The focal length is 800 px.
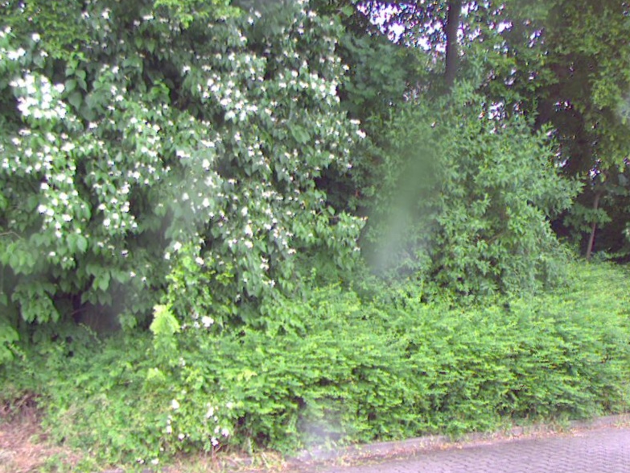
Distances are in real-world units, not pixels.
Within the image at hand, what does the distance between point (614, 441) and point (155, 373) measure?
15.9 feet

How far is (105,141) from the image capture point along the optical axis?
22.8 feet

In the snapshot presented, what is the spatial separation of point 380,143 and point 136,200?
4.45 meters

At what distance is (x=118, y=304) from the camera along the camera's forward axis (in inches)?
297

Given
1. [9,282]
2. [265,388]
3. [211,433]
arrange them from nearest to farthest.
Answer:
[211,433] < [265,388] < [9,282]

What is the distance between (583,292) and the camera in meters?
10.4

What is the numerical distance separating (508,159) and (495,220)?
718 mm

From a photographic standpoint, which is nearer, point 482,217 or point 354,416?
point 354,416

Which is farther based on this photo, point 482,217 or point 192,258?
point 482,217

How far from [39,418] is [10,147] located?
222 centimetres

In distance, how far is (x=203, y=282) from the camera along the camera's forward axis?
23.2ft

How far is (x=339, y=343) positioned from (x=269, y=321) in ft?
2.26

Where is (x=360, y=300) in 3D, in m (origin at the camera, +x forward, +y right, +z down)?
(8.88, 0.49, 0.69)

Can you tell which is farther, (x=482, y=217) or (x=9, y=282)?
(x=482, y=217)

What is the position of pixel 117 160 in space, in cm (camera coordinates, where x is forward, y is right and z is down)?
(681, -170, -62)

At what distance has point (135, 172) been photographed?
6.52 m

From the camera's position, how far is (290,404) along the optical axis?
715 cm

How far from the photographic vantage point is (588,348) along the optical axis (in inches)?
360

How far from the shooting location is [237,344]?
23.9 ft

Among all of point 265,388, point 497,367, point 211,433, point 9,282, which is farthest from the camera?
point 497,367

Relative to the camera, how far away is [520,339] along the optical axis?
338 inches

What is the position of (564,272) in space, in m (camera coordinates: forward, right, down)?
(11.21, 3.38, 0.50)

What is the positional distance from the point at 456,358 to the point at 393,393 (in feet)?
2.65
